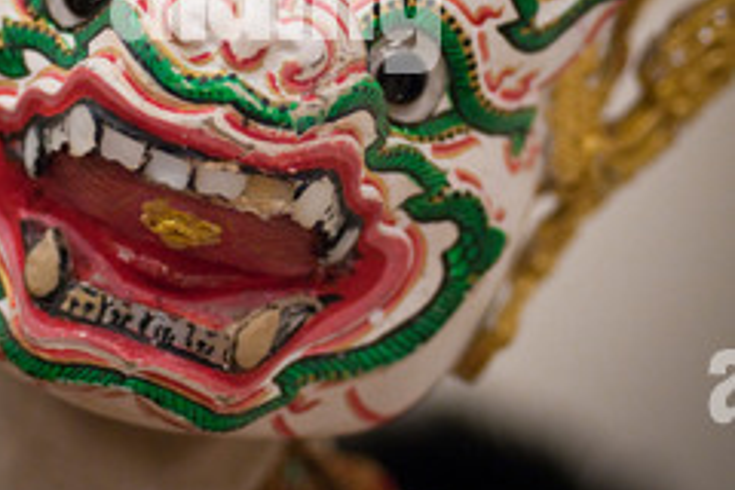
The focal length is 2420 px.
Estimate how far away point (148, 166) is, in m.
0.756
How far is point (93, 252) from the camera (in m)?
0.778
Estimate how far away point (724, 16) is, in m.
0.912
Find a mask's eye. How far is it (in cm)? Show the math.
Pixel: (411, 75)
Opposite edges: (402, 35), (421, 120)
Apparent size = √((421 - 402)² + (120 - 35)²) = 87 px
Real size ≈ 2.8 cm
Depth = focal length × real size / apparent size = 2420 × 2.8 / 87 = 77.9 cm
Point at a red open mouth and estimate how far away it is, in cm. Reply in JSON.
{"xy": [173, 228], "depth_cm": 76.6}
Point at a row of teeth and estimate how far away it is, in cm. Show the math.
Pixel: (197, 176)
Opposite edges: (29, 127), (356, 225)
Apparent size = √((356 - 29)² + (225 - 127)²) = 341 px
Real size ≈ 10.7 cm
Depth = focal length × real size / apparent size = 2420 × 10.7 / 341 = 75.9 cm
